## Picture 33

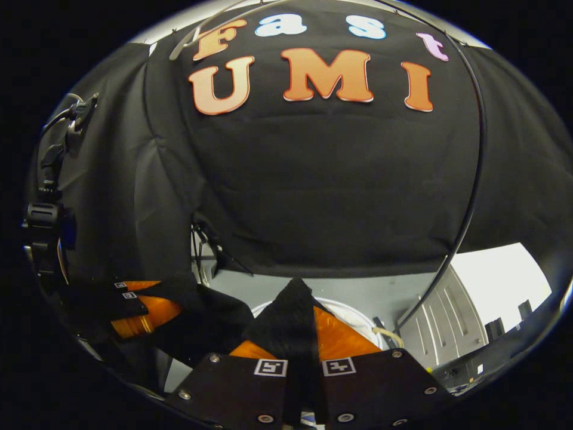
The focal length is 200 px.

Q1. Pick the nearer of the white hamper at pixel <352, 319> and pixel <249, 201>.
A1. The white hamper at pixel <352, 319>

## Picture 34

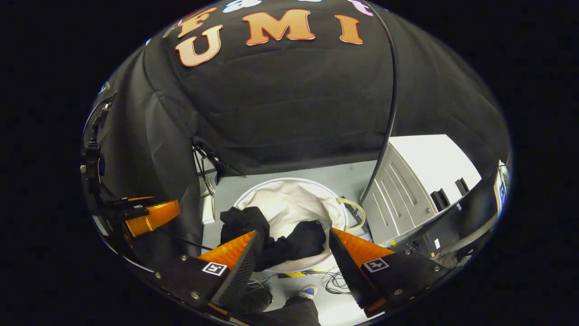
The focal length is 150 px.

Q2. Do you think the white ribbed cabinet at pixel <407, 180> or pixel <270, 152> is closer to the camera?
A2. The white ribbed cabinet at pixel <407, 180>

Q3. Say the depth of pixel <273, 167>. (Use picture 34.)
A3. 108 cm

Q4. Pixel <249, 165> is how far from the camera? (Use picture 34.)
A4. 107 cm

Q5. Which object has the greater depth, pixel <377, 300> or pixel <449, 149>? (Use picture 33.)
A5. Pixel <377, 300>

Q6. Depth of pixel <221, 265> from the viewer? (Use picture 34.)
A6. 7 cm

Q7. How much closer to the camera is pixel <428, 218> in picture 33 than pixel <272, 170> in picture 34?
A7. 33 cm

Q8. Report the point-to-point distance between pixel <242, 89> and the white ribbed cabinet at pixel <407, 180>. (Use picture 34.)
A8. 90 cm

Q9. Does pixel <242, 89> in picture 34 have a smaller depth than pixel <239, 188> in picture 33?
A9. Yes

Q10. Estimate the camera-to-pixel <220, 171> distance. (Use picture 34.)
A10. 106 cm

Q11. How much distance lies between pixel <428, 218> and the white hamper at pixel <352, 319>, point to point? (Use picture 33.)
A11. 72 cm

